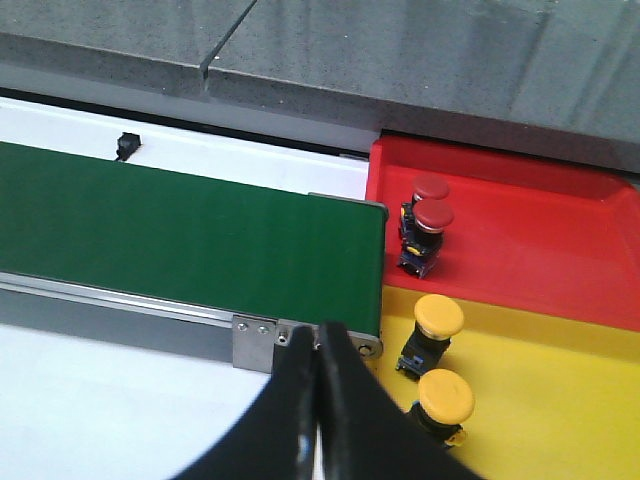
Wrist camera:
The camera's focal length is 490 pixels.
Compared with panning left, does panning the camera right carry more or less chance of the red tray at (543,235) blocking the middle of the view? more
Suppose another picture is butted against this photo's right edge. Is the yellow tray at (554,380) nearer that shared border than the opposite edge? yes
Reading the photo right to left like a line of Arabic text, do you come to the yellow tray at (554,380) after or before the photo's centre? before
